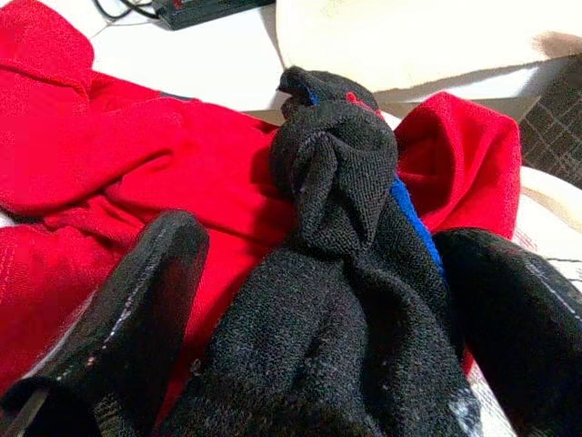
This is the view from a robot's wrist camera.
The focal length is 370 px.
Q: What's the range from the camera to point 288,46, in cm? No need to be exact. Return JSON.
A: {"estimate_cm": 31}
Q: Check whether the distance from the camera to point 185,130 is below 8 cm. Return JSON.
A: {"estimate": false}
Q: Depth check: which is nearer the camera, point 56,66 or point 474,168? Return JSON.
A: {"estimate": "point 474,168"}
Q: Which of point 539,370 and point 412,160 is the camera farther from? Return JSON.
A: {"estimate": "point 412,160"}
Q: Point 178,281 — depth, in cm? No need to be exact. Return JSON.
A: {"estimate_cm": 8}
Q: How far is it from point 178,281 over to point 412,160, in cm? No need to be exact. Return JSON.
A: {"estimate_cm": 8}
